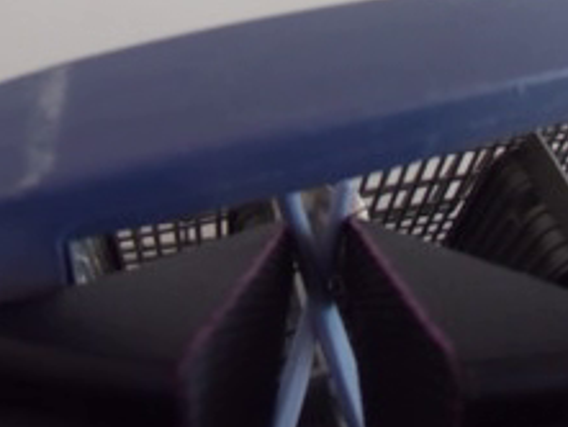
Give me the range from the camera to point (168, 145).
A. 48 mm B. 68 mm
A.
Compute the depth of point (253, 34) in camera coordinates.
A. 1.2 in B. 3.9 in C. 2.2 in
C.
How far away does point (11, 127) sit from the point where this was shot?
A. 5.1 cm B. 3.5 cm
A.
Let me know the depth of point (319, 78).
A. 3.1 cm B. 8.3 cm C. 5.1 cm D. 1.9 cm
C.
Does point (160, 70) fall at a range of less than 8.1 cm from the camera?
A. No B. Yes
B.
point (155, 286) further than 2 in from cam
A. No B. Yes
B.
